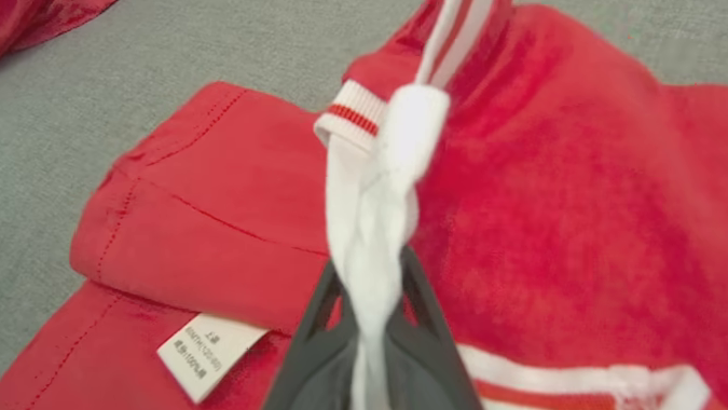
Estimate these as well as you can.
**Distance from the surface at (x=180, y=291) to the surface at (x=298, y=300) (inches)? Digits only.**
1.7

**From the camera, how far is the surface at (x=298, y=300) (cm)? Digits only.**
15.7

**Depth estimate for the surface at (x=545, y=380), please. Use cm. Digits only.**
13.0

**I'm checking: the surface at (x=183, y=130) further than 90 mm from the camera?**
Yes.

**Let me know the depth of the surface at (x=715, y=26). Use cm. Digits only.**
20.0

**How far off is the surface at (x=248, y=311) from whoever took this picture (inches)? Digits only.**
6.3

